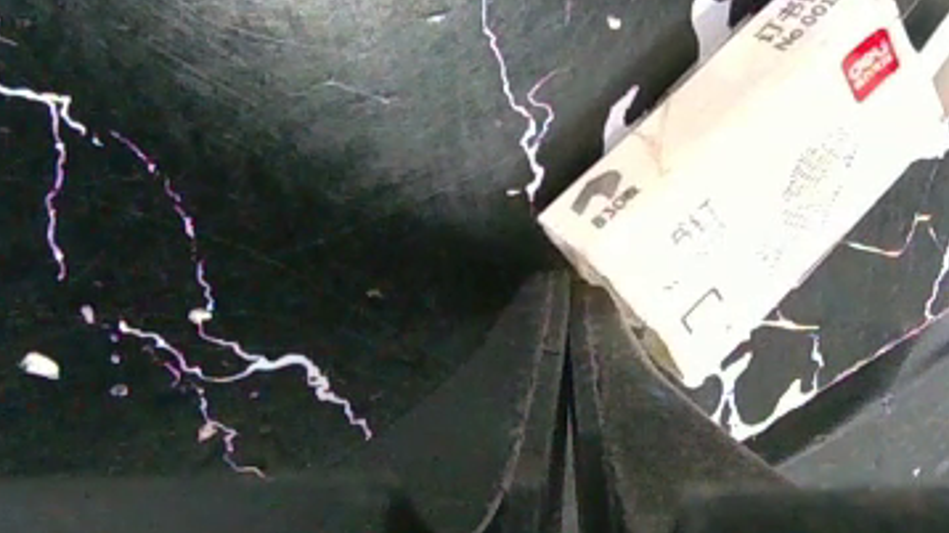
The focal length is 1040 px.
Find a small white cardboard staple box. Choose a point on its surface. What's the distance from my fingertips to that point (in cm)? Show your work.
Where the fingertips would meet: pixel (566, 305), depth ≈ 14.9 cm
Small white cardboard staple box: pixel (719, 202), depth ≈ 13.6 cm
Ahead = object depth - fingertip depth = 13.6 - 14.9 = -1.3 cm
Right of the fingertips ≈ 2.0 cm
Down from the fingertips ≈ -1.5 cm
Distance = √(ahead² + right² + down²) = √((-1.3)² + 2.0² + (-1.5)²) = 2.8 cm
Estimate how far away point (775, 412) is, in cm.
20.1
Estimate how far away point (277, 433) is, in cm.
13.5
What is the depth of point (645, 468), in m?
0.080
